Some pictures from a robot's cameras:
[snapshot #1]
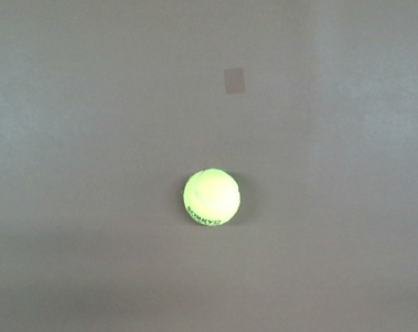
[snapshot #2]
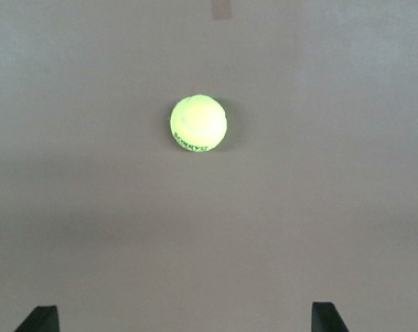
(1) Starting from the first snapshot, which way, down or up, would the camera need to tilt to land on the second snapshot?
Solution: down
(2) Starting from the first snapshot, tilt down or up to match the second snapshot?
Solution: down
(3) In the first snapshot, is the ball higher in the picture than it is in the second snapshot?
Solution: no
